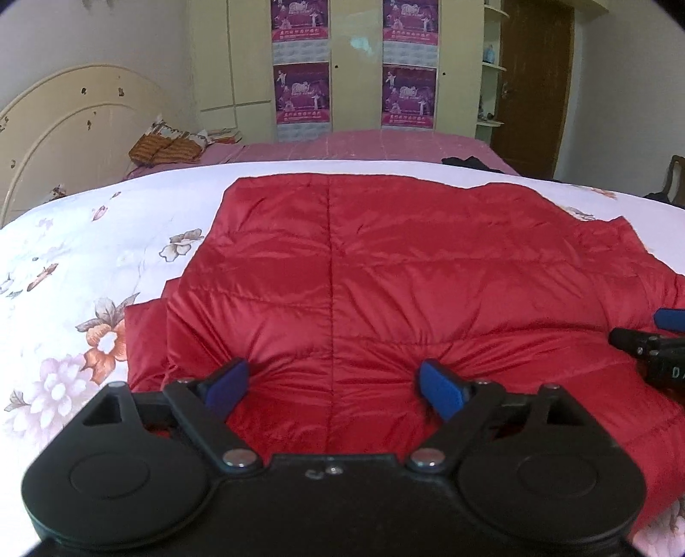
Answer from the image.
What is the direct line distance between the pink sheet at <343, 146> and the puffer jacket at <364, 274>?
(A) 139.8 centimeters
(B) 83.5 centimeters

A

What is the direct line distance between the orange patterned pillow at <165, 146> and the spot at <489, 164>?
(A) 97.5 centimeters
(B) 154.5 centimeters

B

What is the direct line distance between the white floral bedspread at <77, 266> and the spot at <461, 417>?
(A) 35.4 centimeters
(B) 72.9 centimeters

A

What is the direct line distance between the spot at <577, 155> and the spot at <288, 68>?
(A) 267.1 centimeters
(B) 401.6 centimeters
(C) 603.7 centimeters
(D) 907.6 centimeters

A

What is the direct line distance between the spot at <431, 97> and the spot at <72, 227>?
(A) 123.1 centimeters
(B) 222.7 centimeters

B

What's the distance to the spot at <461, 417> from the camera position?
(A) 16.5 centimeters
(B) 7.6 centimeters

B

